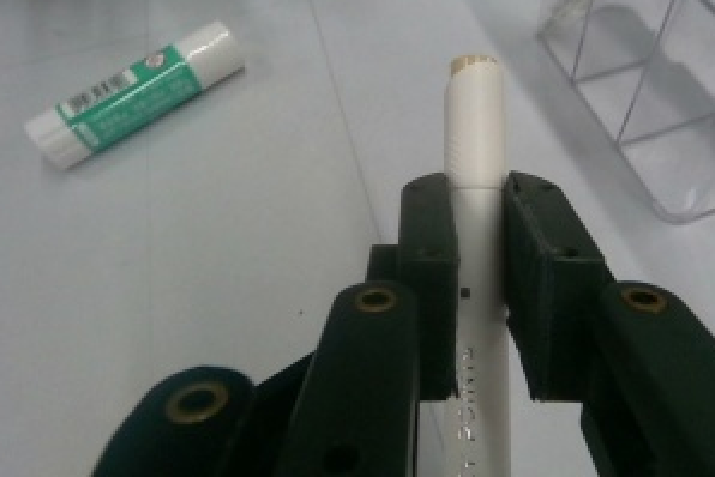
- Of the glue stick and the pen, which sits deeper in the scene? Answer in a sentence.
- As for the glue stick and the pen, the farther away is the glue stick.
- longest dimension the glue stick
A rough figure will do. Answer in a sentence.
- The estimate for the length of the glue stick is 4in.
